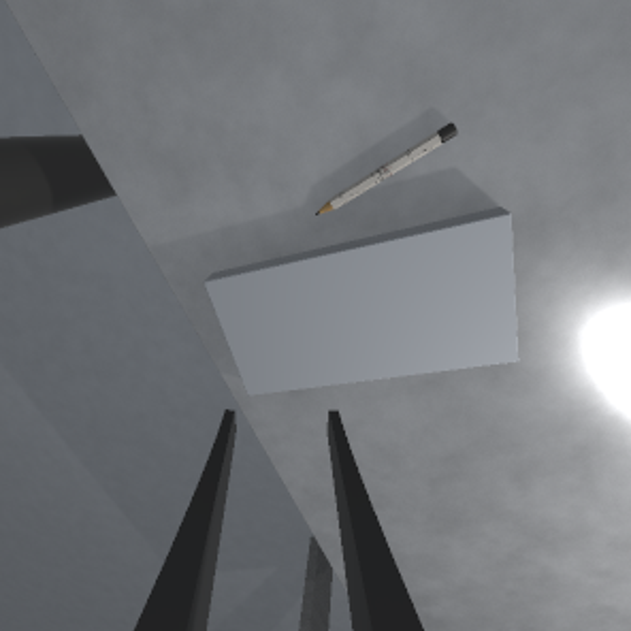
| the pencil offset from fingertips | Right 3 inches / up 3 inches / forward 9 inches |
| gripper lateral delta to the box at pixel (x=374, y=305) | Right 3 inches |
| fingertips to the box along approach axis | 8 inches |
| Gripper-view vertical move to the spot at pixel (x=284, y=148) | Up |
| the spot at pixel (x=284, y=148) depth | 12 inches |
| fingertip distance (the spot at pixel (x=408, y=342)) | 10 inches |
